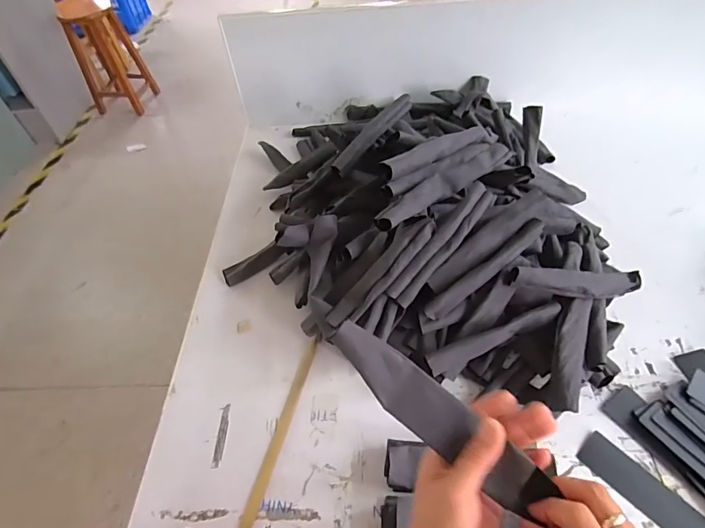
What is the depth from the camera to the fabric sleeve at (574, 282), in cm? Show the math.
Edges: (509, 280), (641, 285)
True size across the line of sight: about 16.8 cm
Size in pixels = sqrt((641 - 509)^2 + (285 - 280)^2) = 132 px
Focal length: about 430 px
Depth = focal length * true size / size in pixels = 430 * 16.8 / 132 = 54.7 cm
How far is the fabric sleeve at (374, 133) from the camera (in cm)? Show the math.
Edges: (409, 94), (336, 170)
True size across the line of sight: about 17.0 cm
Size in pixels = sqrt((409 - 336)^2 + (170 - 94)^2) = 105 px
Depth = focal length * true size / size in pixels = 430 * 17.0 / 105 = 69.6 cm
